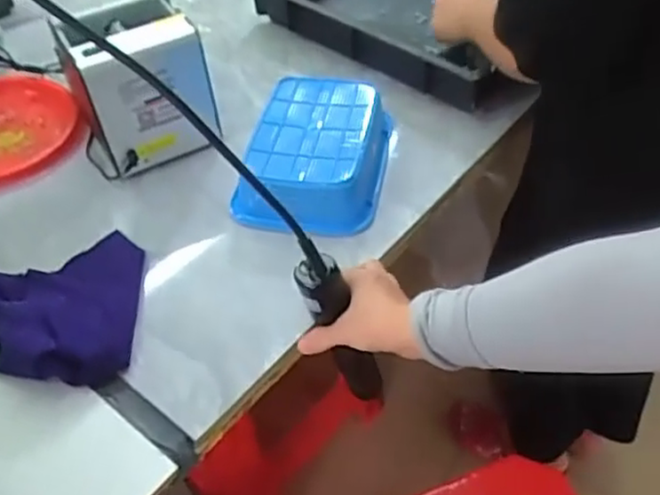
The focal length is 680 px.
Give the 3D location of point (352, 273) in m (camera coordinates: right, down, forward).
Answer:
(0.019, 0.022, 0.577)

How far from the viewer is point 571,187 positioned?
74.8 centimetres

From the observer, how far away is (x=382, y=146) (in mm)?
745

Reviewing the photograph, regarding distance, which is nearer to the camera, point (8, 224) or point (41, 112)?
point (8, 224)

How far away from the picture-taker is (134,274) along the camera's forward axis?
2.111 feet

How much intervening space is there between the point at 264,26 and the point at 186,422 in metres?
0.574

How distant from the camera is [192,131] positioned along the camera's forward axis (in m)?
0.723

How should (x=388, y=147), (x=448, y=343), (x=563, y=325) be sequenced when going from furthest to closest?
(x=388, y=147), (x=448, y=343), (x=563, y=325)

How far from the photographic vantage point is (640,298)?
0.388 metres

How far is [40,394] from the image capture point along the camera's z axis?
22.20 inches

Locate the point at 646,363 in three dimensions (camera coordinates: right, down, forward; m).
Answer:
(0.185, 0.068, 0.391)

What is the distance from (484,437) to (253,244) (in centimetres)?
79.7

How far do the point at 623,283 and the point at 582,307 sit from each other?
31 mm

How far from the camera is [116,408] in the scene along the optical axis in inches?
21.91

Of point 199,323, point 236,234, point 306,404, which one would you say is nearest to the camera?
point 199,323

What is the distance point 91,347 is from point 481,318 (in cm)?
31.9

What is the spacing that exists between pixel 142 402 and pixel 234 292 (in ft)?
0.401

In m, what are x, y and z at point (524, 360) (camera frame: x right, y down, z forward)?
(0.132, 0.077, 0.457)

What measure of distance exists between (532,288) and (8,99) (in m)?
0.652

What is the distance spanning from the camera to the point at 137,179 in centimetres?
73.7

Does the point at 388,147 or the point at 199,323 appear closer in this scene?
the point at 199,323

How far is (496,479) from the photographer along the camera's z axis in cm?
75.6

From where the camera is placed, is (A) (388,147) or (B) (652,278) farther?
(A) (388,147)
